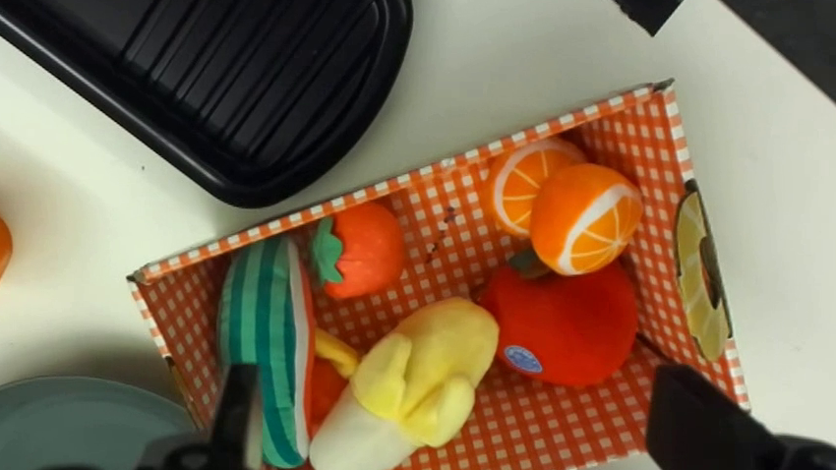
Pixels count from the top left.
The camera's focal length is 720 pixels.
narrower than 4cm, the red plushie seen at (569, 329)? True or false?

false

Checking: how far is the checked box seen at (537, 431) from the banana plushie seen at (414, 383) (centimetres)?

8.4

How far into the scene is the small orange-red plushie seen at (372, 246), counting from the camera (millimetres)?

390

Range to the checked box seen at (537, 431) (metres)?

0.402

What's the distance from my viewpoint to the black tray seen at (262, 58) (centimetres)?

40.6

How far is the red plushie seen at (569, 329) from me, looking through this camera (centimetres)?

36.7

